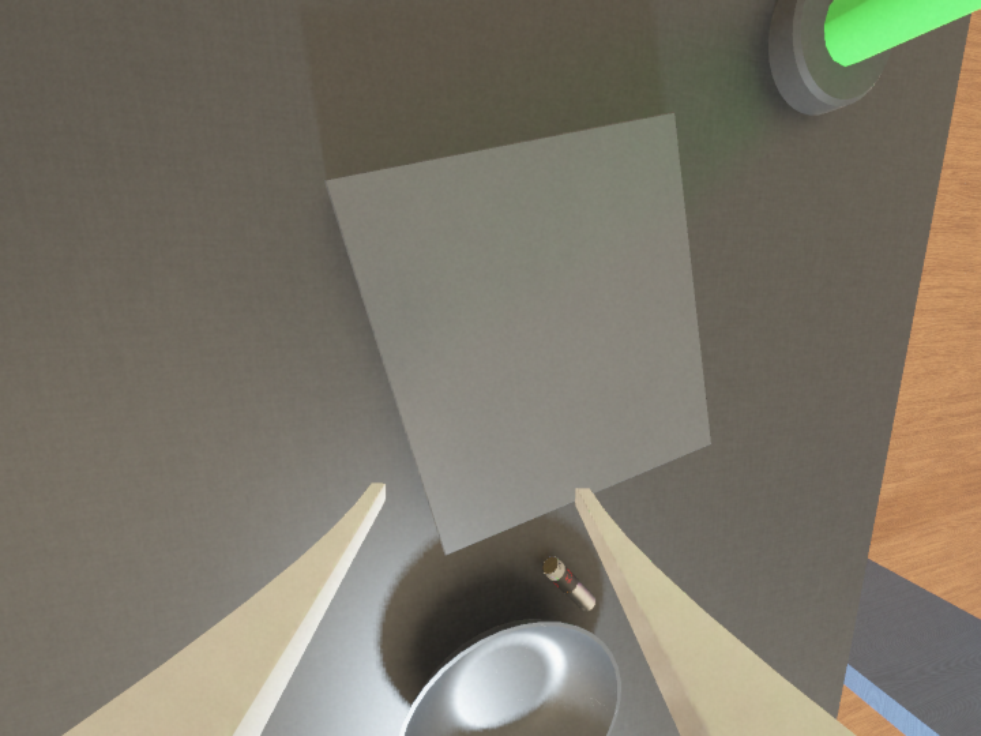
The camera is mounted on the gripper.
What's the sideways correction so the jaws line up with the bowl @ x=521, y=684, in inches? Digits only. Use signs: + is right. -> 1.1
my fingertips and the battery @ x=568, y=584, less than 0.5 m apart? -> Yes.
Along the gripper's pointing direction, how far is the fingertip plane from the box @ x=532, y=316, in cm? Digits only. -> 9.2
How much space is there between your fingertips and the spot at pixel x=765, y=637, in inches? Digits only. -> 16.8
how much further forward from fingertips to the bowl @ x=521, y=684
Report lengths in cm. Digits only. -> 14.9
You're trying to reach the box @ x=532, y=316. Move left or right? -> right
